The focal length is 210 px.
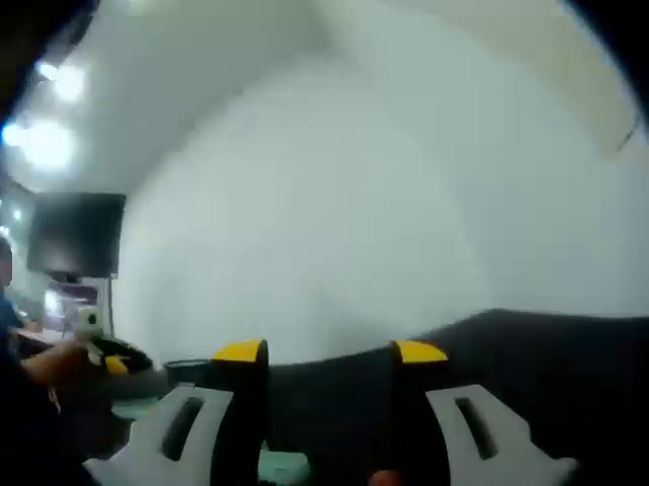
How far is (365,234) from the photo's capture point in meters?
0.674

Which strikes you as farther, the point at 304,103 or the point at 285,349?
the point at 304,103

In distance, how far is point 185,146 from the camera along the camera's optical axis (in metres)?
1.250

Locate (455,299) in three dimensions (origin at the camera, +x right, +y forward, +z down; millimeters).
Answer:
(375, 531, 162)

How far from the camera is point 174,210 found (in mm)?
1095

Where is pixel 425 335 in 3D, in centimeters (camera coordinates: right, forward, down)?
(28.7, 54.0, 26.9)

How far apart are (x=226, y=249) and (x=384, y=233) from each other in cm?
65.4

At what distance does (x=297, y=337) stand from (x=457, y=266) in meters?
0.560

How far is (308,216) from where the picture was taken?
2.497 ft

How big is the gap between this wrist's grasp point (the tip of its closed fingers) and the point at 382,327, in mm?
527

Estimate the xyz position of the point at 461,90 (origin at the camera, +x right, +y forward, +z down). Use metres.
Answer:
(0.309, 0.324, -0.352)

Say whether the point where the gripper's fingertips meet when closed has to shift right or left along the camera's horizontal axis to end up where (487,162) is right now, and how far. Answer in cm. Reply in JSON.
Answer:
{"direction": "right", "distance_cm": 34.8}

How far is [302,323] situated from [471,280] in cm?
55.1

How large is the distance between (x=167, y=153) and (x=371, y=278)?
5.803 feet

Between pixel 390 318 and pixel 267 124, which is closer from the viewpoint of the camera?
pixel 390 318

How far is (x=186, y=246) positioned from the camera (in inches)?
38.42

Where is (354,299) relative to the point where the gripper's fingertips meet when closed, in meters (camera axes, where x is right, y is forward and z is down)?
(0.072, 0.514, 0.115)

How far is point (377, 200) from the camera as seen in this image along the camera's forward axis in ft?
2.238

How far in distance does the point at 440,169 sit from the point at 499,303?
17.28 inches

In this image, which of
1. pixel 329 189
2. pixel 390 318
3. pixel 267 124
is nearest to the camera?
pixel 390 318

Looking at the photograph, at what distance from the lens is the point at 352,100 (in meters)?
0.813

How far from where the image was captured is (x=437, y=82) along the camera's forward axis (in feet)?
1.198

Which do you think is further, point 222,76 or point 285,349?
point 222,76

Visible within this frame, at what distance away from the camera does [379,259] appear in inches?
25.26

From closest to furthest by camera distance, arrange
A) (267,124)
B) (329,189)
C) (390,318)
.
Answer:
(390,318) < (329,189) < (267,124)

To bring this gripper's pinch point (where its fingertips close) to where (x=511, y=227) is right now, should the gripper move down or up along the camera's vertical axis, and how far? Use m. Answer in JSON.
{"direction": "up", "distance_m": 0.093}

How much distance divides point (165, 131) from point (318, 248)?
1.446 meters
